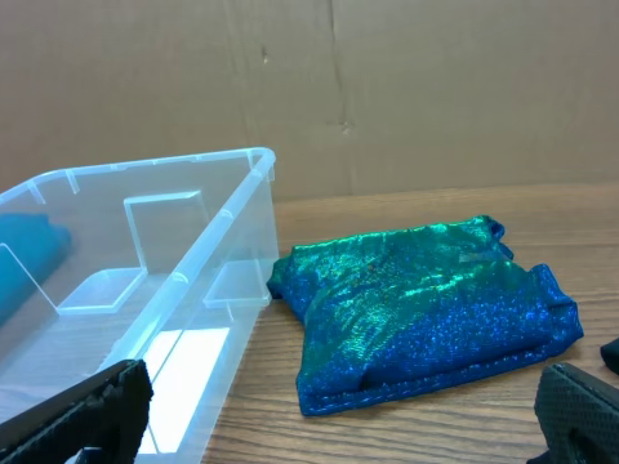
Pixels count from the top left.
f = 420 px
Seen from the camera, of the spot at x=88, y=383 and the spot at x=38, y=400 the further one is the spot at x=38, y=400.
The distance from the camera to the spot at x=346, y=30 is 0.54 meters.
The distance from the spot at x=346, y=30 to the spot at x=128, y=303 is 0.43 meters.
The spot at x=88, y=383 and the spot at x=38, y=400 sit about 0.36 meters from each other.
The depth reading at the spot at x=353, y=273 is 0.38 meters.
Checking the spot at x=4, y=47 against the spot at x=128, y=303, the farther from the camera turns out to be the spot at x=4, y=47.
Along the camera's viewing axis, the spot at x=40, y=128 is 0.71 meters out.
